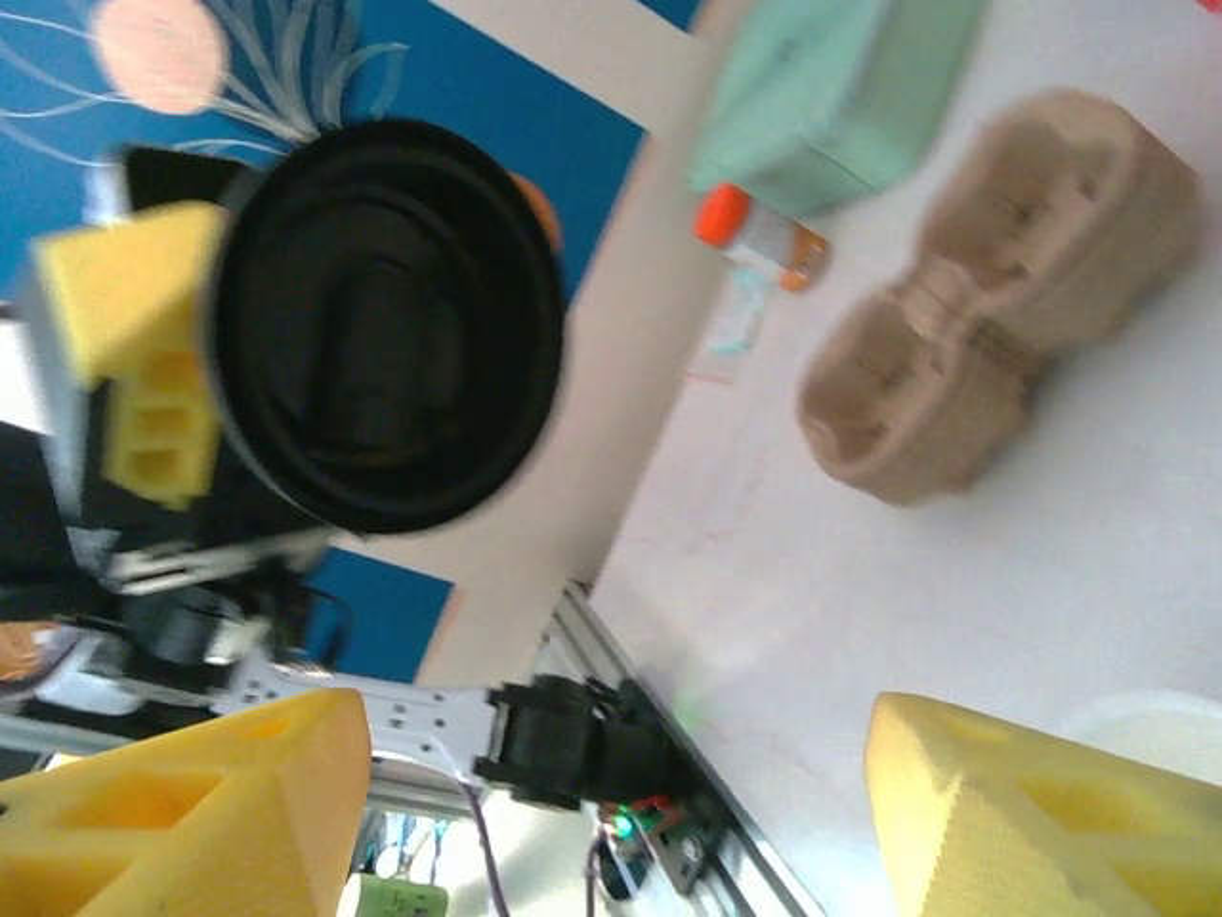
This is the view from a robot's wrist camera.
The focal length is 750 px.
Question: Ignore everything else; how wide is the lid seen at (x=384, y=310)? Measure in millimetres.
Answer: approx. 79 millimetres

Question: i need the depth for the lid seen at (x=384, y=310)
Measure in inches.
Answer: approx. 6.6 inches

